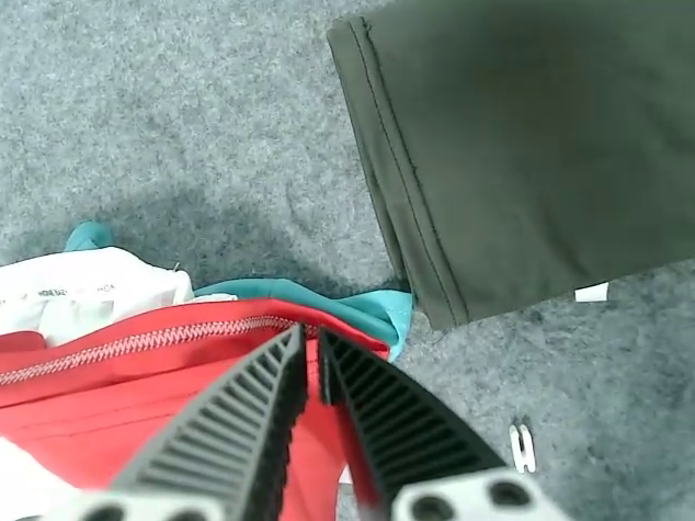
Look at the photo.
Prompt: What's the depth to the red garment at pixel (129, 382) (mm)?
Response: 201 mm.

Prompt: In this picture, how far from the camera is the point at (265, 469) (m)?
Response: 0.087 m.

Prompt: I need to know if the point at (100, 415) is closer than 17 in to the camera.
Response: Yes.

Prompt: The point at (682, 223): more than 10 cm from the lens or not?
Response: Yes.

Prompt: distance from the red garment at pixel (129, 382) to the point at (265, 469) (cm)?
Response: 13.7 cm.

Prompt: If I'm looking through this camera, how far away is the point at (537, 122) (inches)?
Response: 9.6 in.

